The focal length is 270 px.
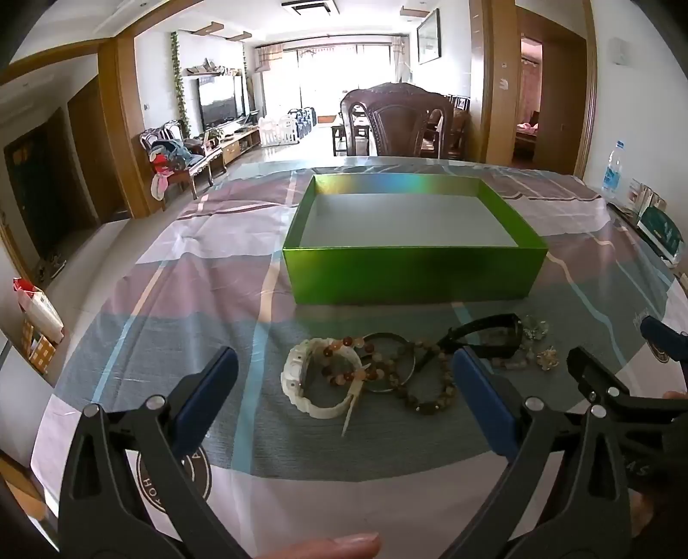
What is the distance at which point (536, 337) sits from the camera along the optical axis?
8.51 inches

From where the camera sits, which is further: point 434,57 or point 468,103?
point 434,57

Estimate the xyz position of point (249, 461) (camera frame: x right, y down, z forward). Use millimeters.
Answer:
(-71, 140, 151)

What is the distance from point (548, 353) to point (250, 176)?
705mm

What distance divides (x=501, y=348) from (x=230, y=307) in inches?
11.11

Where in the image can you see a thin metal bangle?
[389, 361]

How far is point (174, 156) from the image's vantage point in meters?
2.223

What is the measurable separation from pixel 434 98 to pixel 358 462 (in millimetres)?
1118

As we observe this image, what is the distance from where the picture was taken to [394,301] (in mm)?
270

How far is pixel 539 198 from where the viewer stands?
0.507m

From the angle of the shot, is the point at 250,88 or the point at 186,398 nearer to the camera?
the point at 186,398

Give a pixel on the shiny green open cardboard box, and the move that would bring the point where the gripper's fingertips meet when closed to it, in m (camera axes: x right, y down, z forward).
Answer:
(413, 271), offset (0.065, -0.037, 0.113)

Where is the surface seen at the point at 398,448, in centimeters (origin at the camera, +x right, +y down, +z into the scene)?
(4.0, 12.9, 16.1)

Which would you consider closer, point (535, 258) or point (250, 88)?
point (535, 258)

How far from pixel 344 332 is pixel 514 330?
16.8cm

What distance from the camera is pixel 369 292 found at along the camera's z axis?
263 millimetres

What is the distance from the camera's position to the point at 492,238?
0.348 m

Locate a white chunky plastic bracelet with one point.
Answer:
(318,383)

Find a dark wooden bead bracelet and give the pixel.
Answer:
(426, 387)

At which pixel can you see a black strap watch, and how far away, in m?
(495, 340), 0.227 m

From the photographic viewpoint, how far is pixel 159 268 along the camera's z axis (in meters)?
0.347

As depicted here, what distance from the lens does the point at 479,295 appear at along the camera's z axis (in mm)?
263

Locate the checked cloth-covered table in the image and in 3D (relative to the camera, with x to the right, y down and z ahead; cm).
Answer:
(181, 267), at (-24.0, -0.9, 33.6)
